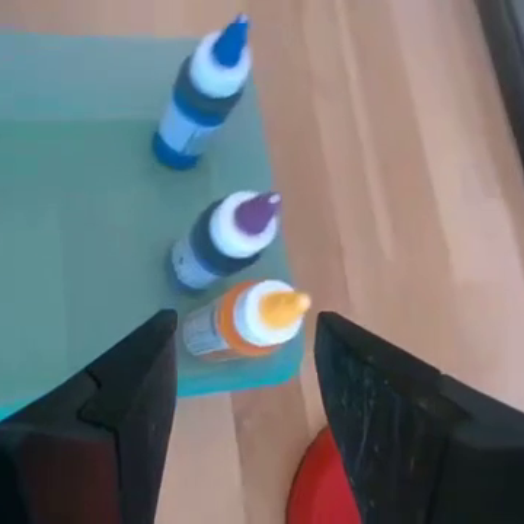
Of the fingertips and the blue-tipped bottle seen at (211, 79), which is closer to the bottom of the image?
The fingertips.

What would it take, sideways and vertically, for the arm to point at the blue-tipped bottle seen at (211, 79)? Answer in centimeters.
0.5 to the left; 5.7 up

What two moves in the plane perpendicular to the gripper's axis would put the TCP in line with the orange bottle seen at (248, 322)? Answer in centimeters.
1.0 to the right; 3.9 down

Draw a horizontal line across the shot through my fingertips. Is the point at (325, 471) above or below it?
Below.

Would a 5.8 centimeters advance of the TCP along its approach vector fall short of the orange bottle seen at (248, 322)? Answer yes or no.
Yes.

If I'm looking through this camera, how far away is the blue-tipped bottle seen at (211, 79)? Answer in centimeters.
22.7

